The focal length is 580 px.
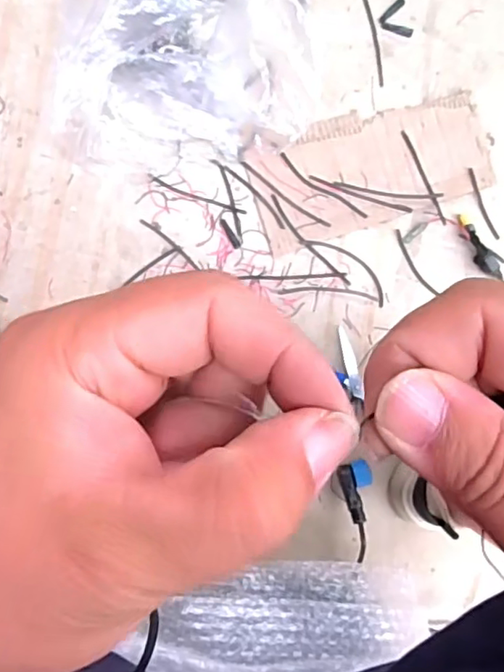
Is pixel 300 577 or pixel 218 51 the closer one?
pixel 300 577

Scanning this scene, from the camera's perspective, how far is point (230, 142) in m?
0.673

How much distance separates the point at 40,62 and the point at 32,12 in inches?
2.19

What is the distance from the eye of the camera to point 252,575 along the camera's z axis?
1.724 feet

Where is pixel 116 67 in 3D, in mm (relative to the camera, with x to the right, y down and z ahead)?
(-144, -285, 613)

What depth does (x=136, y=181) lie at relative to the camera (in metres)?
0.678

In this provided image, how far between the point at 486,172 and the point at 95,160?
1.566 feet

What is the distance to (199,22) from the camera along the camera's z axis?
0.676 metres

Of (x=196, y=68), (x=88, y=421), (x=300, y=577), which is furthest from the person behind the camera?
(x=196, y=68)

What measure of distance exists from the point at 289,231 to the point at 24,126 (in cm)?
33.1

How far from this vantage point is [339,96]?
2.321 ft

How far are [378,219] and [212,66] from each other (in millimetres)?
264

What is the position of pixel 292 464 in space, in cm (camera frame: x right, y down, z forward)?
(0.8, 2.6, 11.8)

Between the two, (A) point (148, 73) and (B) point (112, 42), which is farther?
(A) point (148, 73)

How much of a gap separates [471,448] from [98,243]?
609mm

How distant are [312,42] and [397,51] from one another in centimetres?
18.4

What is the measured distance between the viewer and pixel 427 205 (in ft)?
2.325

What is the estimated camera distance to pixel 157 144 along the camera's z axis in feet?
2.227

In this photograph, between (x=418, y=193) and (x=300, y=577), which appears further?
(x=418, y=193)

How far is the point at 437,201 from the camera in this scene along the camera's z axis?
2.318 ft

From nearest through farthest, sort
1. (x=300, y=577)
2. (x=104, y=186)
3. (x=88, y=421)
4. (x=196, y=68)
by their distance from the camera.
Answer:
(x=88, y=421), (x=300, y=577), (x=196, y=68), (x=104, y=186)

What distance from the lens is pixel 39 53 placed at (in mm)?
666

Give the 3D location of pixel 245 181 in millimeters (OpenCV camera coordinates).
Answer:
(-8, -184, 690)
